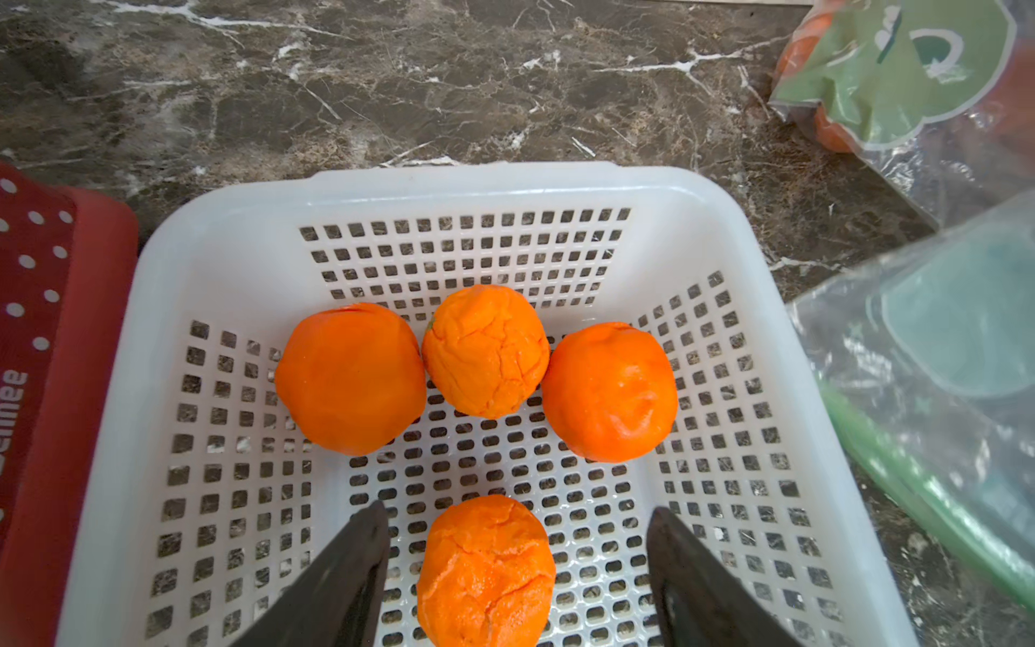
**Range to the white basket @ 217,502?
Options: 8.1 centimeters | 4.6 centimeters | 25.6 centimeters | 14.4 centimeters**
14.4 centimeters

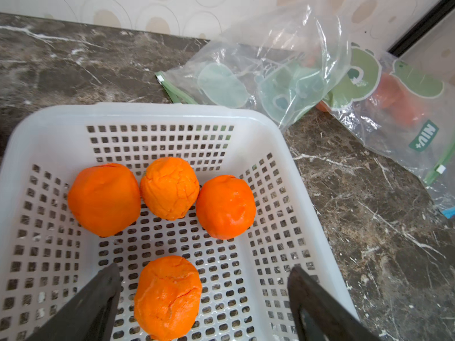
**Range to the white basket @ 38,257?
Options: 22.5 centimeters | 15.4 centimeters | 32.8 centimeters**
15.4 centimeters

